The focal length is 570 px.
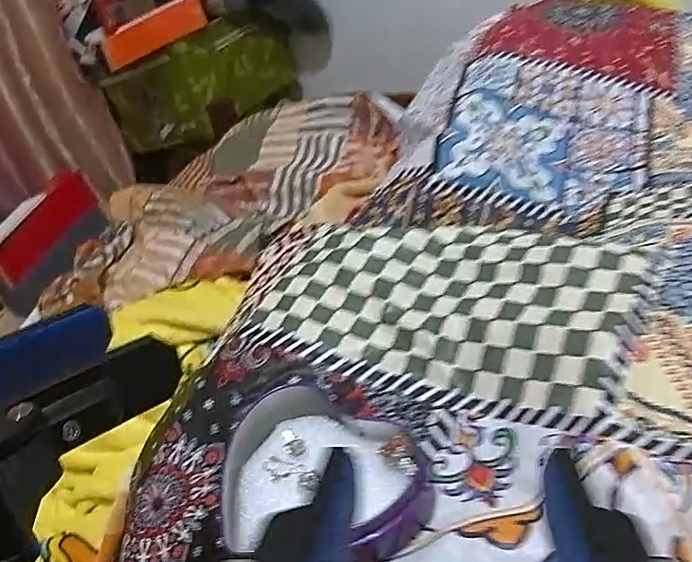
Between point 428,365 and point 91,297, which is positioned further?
point 91,297

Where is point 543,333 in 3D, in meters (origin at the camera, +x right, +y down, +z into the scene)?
(0.100, 0.027, 0.278)

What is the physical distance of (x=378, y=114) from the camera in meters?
0.985

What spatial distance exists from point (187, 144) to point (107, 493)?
1355 mm

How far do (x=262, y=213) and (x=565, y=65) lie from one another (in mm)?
546

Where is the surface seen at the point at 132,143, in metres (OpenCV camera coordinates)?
(-0.697, -0.444, 1.712)

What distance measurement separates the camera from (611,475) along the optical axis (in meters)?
0.216

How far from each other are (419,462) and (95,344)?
0.487 ft

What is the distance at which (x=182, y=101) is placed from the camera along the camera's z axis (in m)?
1.484

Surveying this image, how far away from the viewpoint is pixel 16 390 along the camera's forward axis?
0.524ft

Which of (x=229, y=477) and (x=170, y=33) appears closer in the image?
(x=229, y=477)

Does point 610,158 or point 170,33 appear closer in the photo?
point 610,158

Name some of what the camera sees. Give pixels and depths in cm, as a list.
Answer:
- tin [401, 518]: 23.0 cm

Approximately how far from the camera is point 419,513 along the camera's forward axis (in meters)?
0.242

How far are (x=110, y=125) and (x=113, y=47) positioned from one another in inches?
14.94

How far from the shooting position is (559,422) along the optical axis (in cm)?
24.9

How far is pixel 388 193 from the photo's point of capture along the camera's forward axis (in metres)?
0.561

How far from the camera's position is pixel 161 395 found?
146 mm
